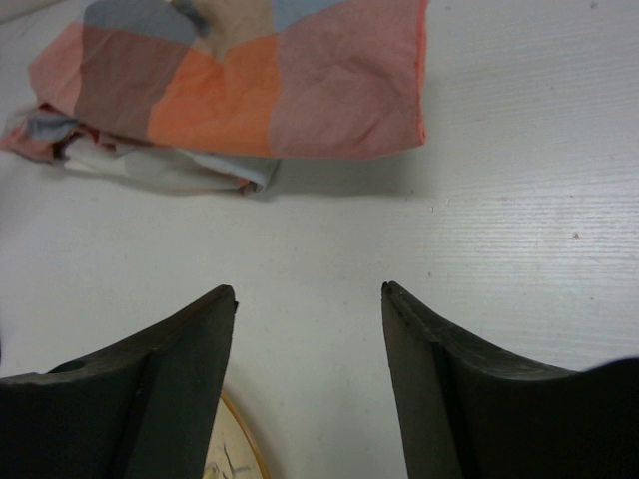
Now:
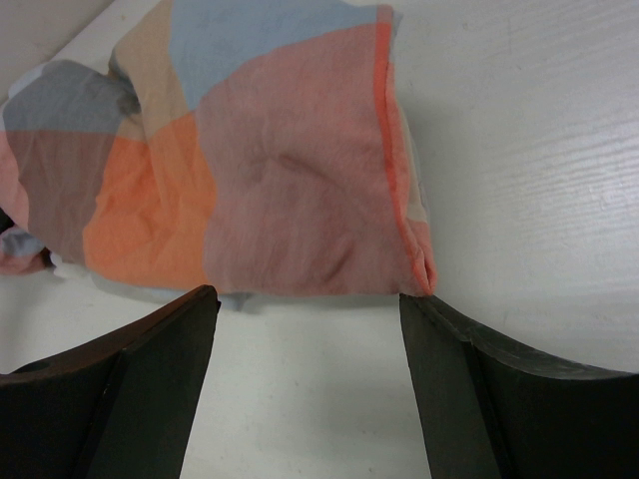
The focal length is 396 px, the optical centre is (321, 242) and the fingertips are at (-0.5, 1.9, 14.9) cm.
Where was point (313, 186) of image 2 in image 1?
[364, 80]
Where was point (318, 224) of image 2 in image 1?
[361, 103]
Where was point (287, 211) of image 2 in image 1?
[339, 97]
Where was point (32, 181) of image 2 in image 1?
[92, 70]
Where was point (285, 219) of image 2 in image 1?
[336, 102]
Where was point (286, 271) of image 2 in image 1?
[331, 134]
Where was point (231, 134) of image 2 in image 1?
[309, 47]
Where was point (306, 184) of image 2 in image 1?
[359, 79]
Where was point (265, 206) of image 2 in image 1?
[325, 95]
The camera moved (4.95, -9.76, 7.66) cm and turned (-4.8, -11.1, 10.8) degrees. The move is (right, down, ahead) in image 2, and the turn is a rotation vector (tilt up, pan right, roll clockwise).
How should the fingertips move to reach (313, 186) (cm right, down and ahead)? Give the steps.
In image 1: (364, 80)
Lens distortion: small
With the camera's turn undone = (364, 80) rotated by (4.8, 11.1, -10.8) degrees = (410, 20)
Shift in y = 20 - 186 = -166 px
Pixels from centre = 20 - 242 = -222 px
Depth = (focal length * move down - pixels from centre * move ahead) / shift = (396 * (-9.76) - (-222) * 7.66) / (-166) = (-3864.96 - (-1700.52)) / (-166) = -2164.44 / (-166) = 13.0 cm
Right of the camera = (x - centre x) * depth / focal length = (313 - 321) * 13.0 / 396 = -0.3 cm
Down from the camera = (y - centre y) * depth / focal length = (186 - 242) * 13.0 / 396 = -1.8 cm
From the fingertips = (right, down, depth) - fingertips = (-0.3, -1.8, 13.0) - (-0.5, 1.9, 14.9) = (0.2, -3.7, -1.9) cm
If I closed now, would that point be between the fingertips? no
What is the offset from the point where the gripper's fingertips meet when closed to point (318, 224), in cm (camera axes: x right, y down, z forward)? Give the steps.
In image 1: (361, 103)
Lens distortion: small
With the camera's turn undone = (361, 103) rotated by (4.8, 11.1, -10.8) degrees = (411, 46)
Shift in y = 46 - 224 = -178 px
Pixels from centre = 46 - 242 = -196 px
Depth = (focal length * move down - pixels from centre * move ahead) / shift = (396 * (-9.76) - (-196) * 7.66) / (-178) = (-3864.96 - (-1501.36)) / (-178) = -2363.6 / (-178) = 13.3 cm
Right of the camera = (x - centre x) * depth / focal length = (318 - 321) * 13.3 / 396 = -0.1 cm
Down from the camera = (y - centre y) * depth / focal length = (224 - 242) * 13.3 / 396 = -0.6 cm
From the fingertips = (right, down, depth) - fingertips = (-0.1, -0.6, 13.3) - (-0.5, 1.9, 14.9) = (0.4, -2.5, -1.6) cm
If I closed now, would that point be between the fingertips? no
